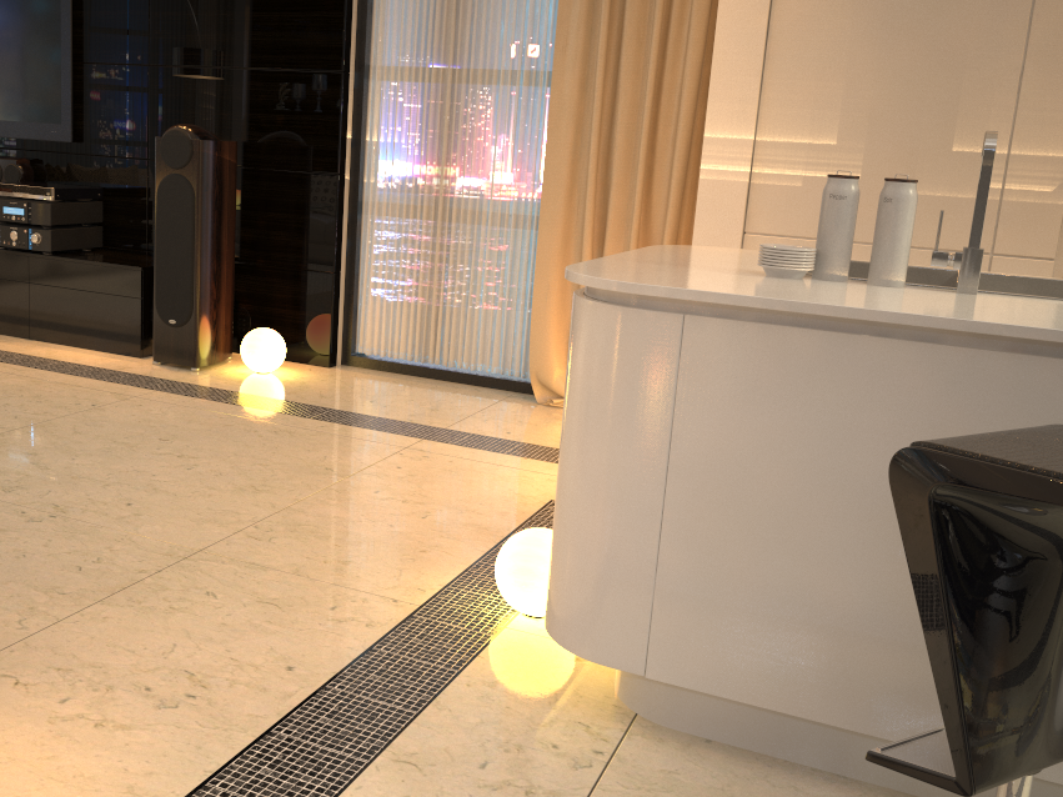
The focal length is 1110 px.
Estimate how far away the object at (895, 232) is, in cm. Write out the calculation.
Endpoints: (901, 178), (885, 286)
Physical span ≈ 21.6 cm
Span in the image = √((901 - 885)² + (286 - 178)²) = 109 px
Depth = focal length × physical span / span in the image = 1110 × 21.6 / 109 = 220.0 cm
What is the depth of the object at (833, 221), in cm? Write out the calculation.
Endpoints: (843, 174), (829, 280)
Physical span ≈ 21.7 cm
Span in the image = √((843 - 829)² + (280 - 174)²) = 107 px
Depth = focal length × physical span / span in the image = 1110 × 21.7 / 107 = 225.1 cm
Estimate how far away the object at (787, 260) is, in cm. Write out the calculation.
Endpoints: (757, 259), (814, 264)
Physical span ≈ 11.6 cm
Span in the image = √((814 - 757)² + (264 - 259)²) = 57 px
Depth = focal length × physical span / span in the image = 1110 × 11.6 / 57 = 225.9 cm
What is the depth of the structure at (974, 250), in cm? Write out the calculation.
Endpoints: (987, 132), (965, 293)
Physical span ≈ 32.3 cm
Span in the image = √((987 - 965)² + (293 - 132)²) = 162 px
Depth = focal length × physical span / span in the image = 1110 × 32.3 / 162 = 221.3 cm
